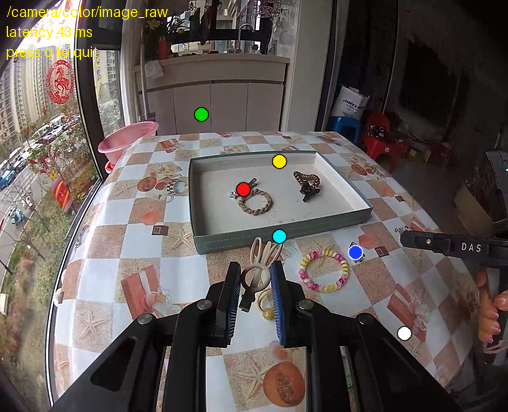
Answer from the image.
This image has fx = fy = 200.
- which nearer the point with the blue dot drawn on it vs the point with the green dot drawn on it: The point with the blue dot drawn on it
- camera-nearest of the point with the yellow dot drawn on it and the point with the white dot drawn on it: The point with the white dot drawn on it
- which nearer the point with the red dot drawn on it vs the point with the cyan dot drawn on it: The point with the cyan dot drawn on it
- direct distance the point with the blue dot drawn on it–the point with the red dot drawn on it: 21.4 cm
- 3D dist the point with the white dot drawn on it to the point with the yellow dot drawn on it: 40.7 cm
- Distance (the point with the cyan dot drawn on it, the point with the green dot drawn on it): 145.2 cm
